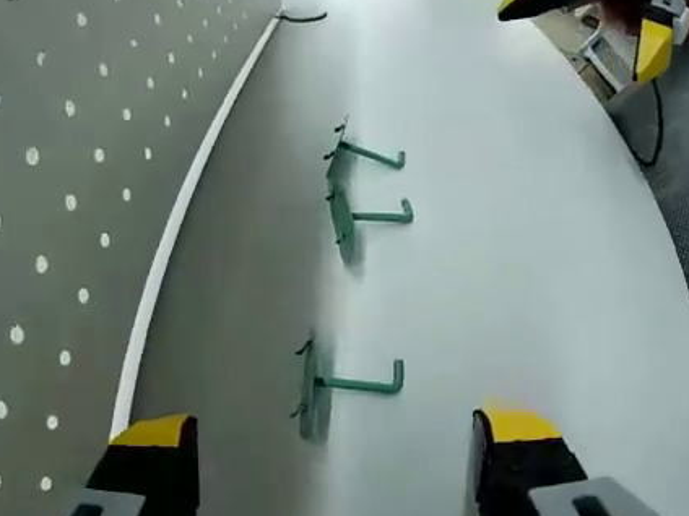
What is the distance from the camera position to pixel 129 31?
0.345ft

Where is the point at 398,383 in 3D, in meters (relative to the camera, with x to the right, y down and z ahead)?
(0.023, 0.053, 0.138)

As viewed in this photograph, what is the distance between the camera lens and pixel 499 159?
0.680 ft

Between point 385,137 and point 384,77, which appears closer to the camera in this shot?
point 385,137

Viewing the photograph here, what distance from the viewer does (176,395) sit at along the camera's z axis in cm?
13.5

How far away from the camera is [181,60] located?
0.513ft

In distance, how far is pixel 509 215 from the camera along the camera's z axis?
0.606 ft

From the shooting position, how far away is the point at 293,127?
0.22 metres

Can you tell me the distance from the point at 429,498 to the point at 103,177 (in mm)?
190

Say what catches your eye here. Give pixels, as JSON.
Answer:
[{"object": "white perforated mounting plate", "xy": [5, 153]}]

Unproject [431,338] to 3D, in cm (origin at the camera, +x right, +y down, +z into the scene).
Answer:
(4.0, 3.6, 15.0)

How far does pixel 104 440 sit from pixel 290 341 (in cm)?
10.1

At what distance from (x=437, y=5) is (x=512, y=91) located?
0.740 ft

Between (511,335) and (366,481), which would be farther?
(511,335)

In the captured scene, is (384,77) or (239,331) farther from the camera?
(384,77)

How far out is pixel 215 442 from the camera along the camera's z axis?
12.6 centimetres

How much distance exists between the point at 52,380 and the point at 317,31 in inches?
14.55

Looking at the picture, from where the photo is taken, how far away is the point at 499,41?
12.28 inches
